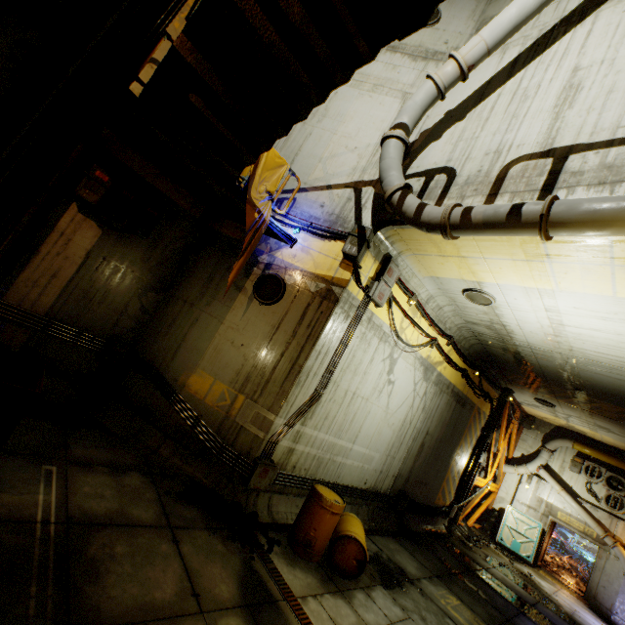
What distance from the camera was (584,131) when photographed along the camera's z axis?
5.20 meters

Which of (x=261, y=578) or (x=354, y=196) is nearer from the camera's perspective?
(x=261, y=578)

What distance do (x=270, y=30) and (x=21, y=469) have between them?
7341 millimetres

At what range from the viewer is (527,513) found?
16594 millimetres

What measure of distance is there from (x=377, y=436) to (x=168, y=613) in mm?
6750

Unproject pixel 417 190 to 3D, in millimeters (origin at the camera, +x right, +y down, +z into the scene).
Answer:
(2418, -2801, 7199)

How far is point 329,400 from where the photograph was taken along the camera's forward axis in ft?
25.6

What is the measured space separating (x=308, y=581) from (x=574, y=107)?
966 centimetres

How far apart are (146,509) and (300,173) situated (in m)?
8.16

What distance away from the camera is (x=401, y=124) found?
6.84 meters

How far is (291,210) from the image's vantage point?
27.0 feet

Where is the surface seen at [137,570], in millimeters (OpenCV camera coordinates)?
(-2257, 3326, 4023)

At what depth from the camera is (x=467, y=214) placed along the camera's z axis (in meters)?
5.23

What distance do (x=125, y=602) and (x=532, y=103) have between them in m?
10.3

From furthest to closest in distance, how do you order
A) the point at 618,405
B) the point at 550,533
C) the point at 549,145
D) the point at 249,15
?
the point at 550,533, the point at 618,405, the point at 549,145, the point at 249,15

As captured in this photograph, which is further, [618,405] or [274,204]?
[618,405]

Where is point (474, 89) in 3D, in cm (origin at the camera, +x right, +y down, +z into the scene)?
(393, -543, 760)

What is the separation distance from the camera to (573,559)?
77.9 ft

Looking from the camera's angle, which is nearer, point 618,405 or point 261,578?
point 261,578

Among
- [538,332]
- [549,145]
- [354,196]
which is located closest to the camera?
[549,145]

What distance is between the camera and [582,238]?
16.4 ft

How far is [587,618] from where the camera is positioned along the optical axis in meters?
12.1

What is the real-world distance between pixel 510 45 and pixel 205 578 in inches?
487
